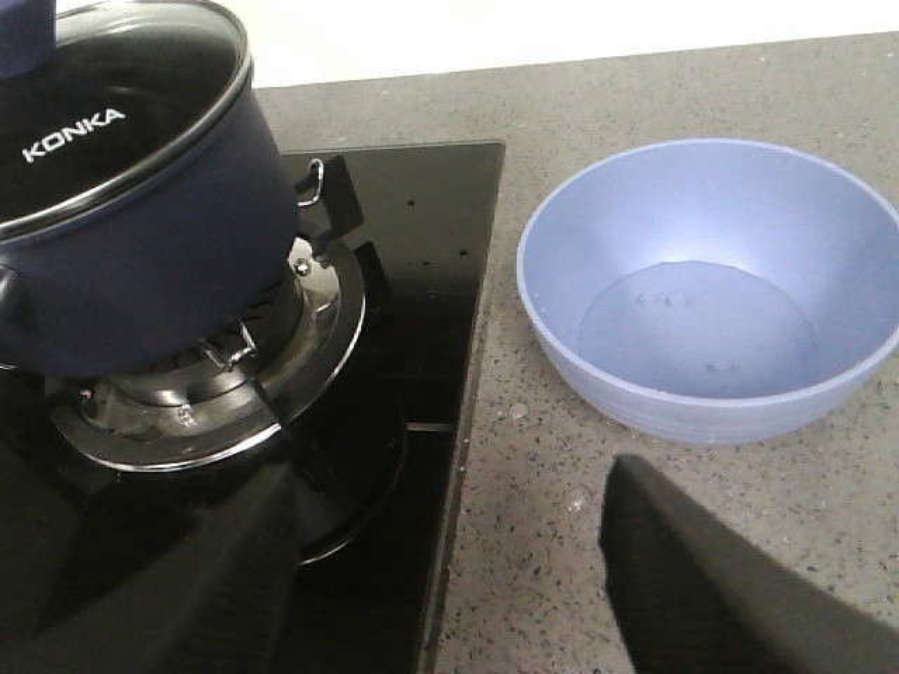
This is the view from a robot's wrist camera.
Prompt: Quick check: fingertips to the light blue bowl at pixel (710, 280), along the approach axis, how far in cm?
Response: Approx. 23.1 cm.

Prompt: Could you tell me how far to the left or right the light blue bowl is from the fingers in cm?
Response: Right 13.1 cm.

Prompt: Is the dark blue knob leftwards compared to the claw?
Response: Yes.

